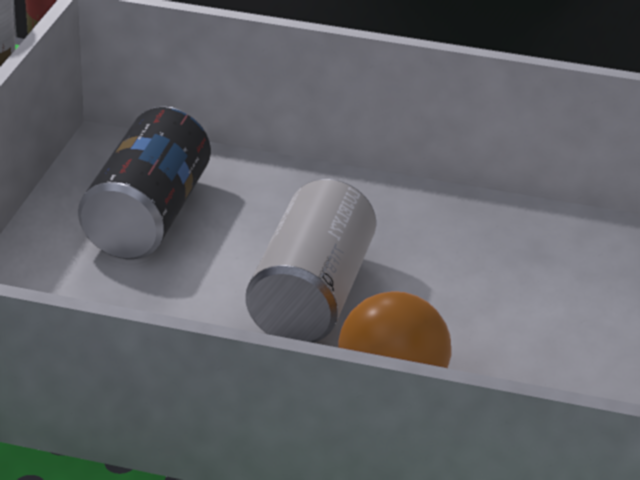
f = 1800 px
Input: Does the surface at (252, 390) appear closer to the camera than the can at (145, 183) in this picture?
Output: Yes.
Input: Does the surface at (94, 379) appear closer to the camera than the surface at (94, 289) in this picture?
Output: Yes.
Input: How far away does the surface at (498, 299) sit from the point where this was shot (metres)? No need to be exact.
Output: Maybe 1.3 meters.
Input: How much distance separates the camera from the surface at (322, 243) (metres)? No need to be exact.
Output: The camera is 1.2 meters from the surface at (322, 243).
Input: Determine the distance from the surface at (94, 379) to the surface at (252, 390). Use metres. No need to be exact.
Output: Roughly 0.1 meters.
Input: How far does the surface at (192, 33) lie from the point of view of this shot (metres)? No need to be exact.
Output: It's 1.4 meters away.
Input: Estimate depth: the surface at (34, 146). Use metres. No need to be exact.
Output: Looks like 1.4 meters.
